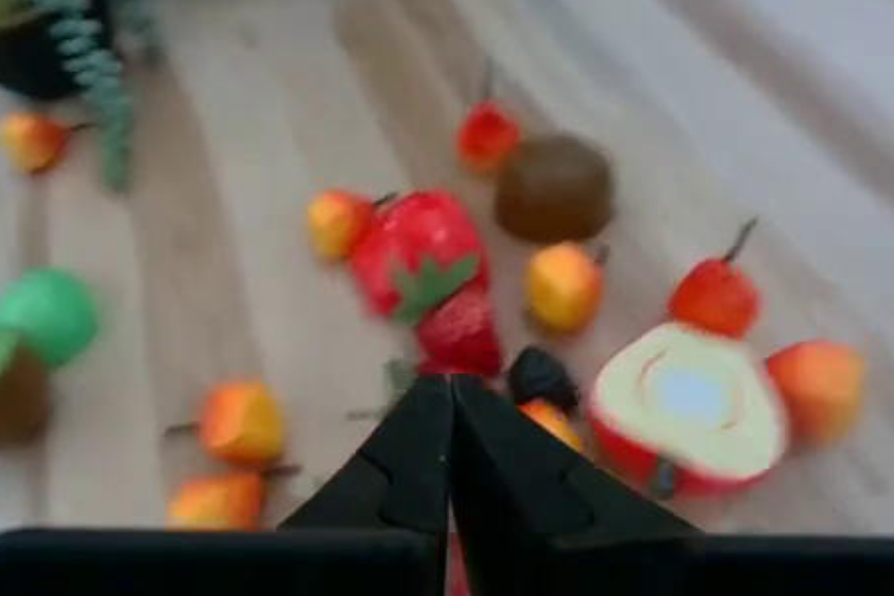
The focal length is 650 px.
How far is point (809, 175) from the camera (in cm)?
27.5
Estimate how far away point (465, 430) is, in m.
0.08
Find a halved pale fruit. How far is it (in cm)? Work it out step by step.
Location: (686, 406)
Edges: (606, 453), (766, 373)
Apparent size = √((766 - 606)² + (453 - 373)²) = 179 px
Physical size ≈ 5.7 cm
Depth = focal length · physical size / apparent size = 650 · 5.7 / 179 = 20.7 cm
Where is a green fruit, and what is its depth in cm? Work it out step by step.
Location: (44, 306)
Edges: (8, 287), (91, 339)
Apparent size = √((91 - 8)² + (339 - 287)²) = 98 px
Physical size ≈ 4.1 cm
Depth = focal length · physical size / apparent size = 650 · 4.1 / 98 = 27.2 cm
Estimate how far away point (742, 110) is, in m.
0.30
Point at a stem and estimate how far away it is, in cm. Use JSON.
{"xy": [747, 229], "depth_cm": 26.4}
